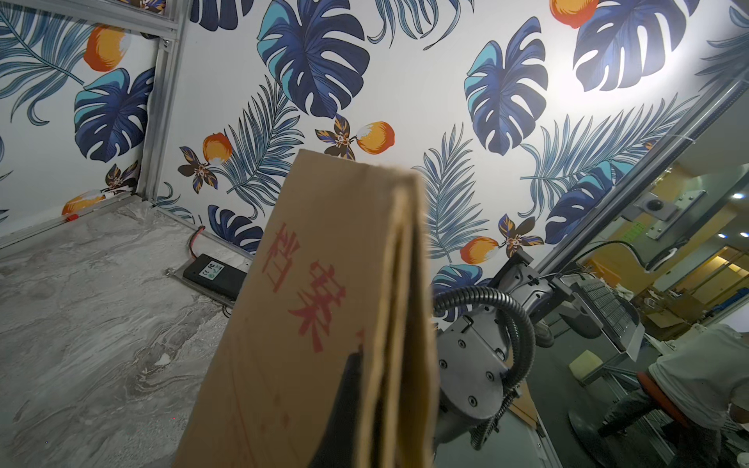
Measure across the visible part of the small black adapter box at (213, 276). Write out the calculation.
Physical size ≈ 6.5 cm
Edge pixels: (208, 288), (220, 261)
Size in the image = √((220 - 208)² + (288 - 261)²) = 30 px
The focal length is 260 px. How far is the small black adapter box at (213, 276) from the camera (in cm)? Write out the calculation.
Depth = focal length × physical size / size in the image = 260 × 6.5 / 30 = 56.3 cm
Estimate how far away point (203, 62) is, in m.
0.598
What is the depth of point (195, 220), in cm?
76.9
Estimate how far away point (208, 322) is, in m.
0.527
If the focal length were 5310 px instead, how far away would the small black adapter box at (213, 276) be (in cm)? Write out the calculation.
Depth = focal length × physical size / size in the image = 5310 × 6.5 / 30 = 1150.5 cm
